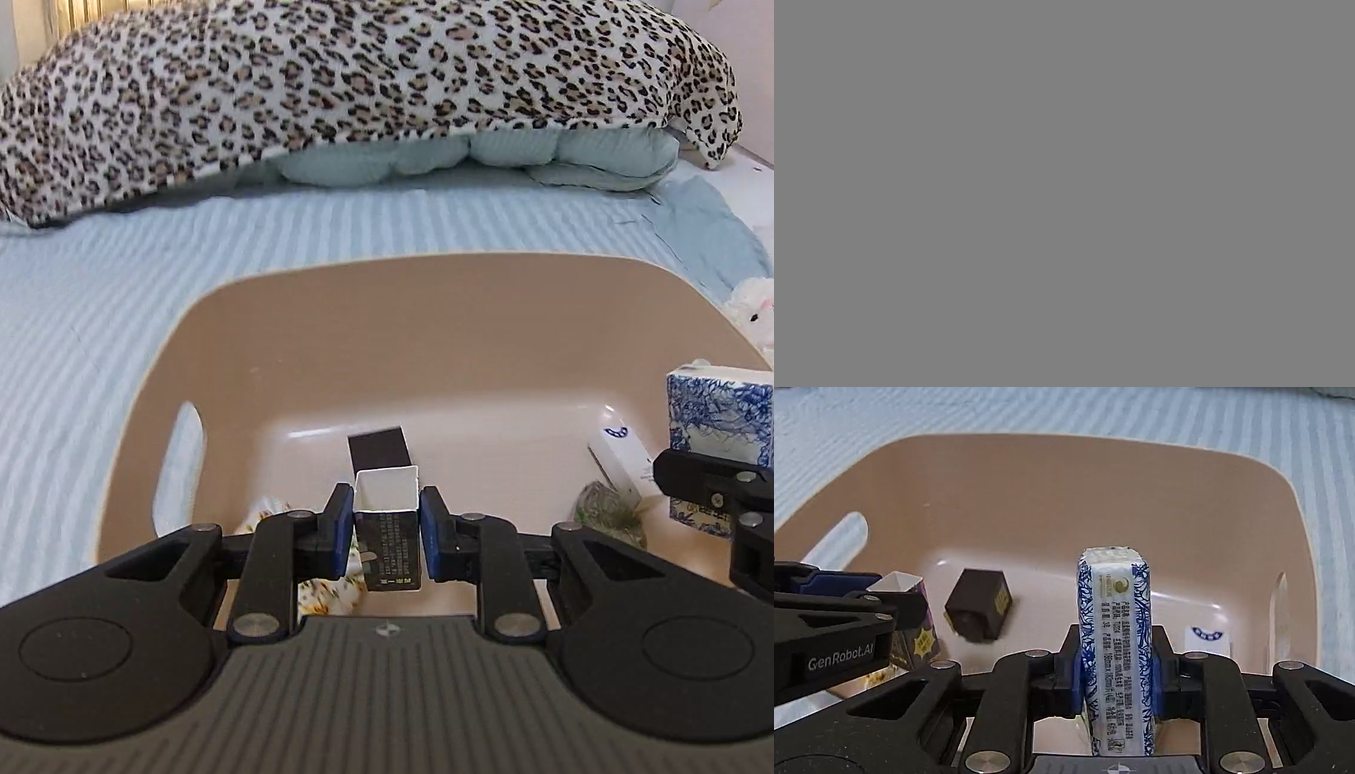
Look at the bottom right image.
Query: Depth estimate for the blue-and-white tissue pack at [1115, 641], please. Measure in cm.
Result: about 10.6 cm
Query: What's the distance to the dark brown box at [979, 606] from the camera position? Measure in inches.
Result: about 10.9 in
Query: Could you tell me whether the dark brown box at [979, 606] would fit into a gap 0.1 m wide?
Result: yes
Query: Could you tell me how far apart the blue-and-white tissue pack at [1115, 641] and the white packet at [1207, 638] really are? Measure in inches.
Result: about 7.1 in
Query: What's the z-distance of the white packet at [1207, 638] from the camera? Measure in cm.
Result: about 27.1 cm
